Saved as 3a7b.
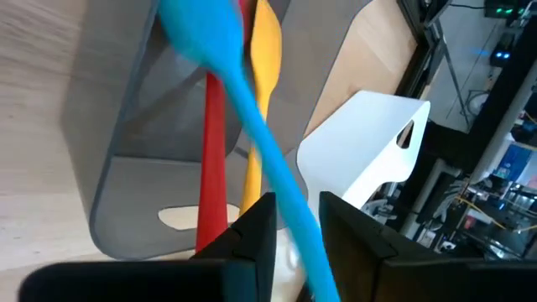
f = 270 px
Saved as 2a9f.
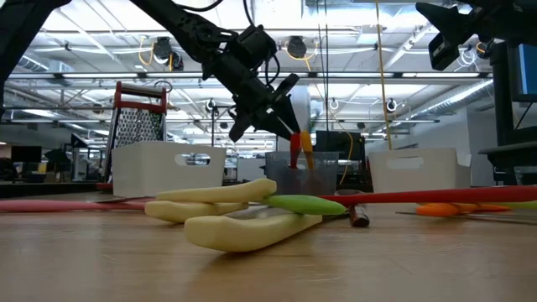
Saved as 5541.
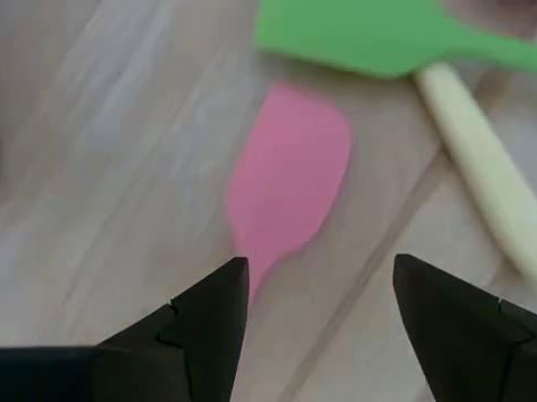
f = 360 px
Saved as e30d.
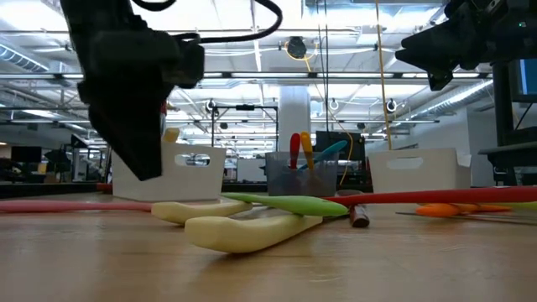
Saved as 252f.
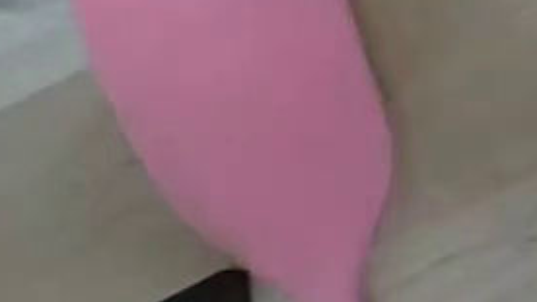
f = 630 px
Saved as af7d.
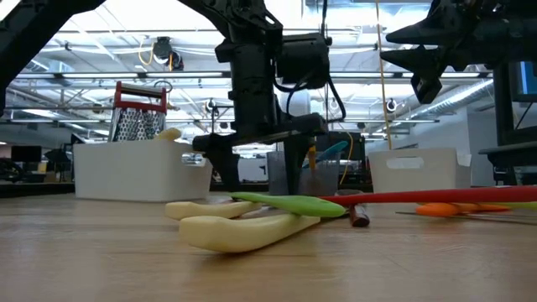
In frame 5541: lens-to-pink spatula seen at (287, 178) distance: 5 inches
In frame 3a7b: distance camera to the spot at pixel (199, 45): 5 inches
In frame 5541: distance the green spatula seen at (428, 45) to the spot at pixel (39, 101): 6 inches
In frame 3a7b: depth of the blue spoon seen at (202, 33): 5 inches
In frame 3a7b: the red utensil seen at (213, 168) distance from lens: 5 inches
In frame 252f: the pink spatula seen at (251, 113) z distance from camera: 4 inches
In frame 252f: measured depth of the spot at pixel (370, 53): 4 inches
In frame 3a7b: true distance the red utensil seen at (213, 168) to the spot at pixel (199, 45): 2 inches
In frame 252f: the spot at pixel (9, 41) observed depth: 4 inches
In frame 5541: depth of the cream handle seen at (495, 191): 5 inches
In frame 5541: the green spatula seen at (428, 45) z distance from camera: 5 inches
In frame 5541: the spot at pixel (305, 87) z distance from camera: 5 inches
